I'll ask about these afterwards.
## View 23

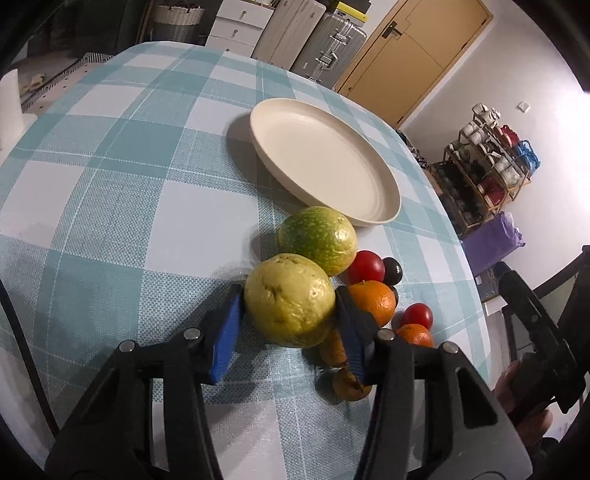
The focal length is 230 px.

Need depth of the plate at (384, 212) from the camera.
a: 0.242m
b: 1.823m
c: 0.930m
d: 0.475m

a

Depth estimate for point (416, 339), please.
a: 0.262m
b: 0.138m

b

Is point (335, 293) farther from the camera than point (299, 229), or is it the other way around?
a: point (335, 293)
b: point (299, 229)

b

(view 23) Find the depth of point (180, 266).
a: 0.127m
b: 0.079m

a

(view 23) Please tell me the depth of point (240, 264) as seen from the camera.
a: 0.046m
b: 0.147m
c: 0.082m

b

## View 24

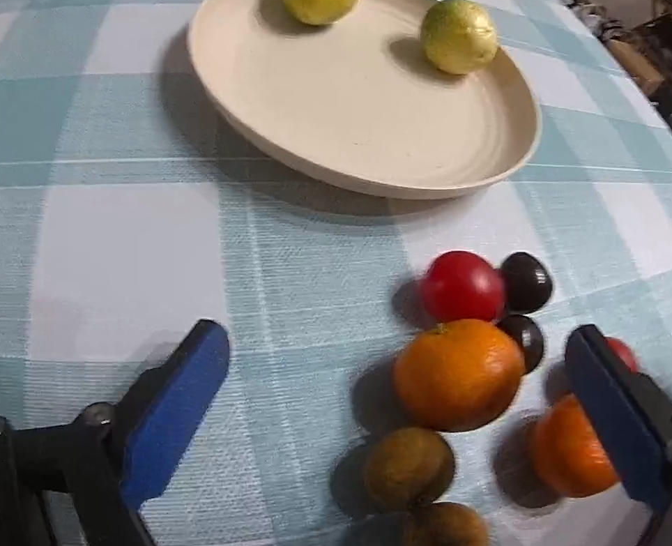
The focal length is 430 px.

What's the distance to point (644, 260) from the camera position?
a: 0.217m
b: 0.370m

a

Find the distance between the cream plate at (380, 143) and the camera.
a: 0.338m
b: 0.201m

b

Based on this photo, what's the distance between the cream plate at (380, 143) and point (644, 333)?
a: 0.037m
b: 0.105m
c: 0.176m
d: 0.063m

c

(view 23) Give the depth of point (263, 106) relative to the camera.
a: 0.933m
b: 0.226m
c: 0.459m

b

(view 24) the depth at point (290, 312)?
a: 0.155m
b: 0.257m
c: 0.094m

a

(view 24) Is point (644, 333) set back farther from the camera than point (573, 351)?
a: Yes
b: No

a

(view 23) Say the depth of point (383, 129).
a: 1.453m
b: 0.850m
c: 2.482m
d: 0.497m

d

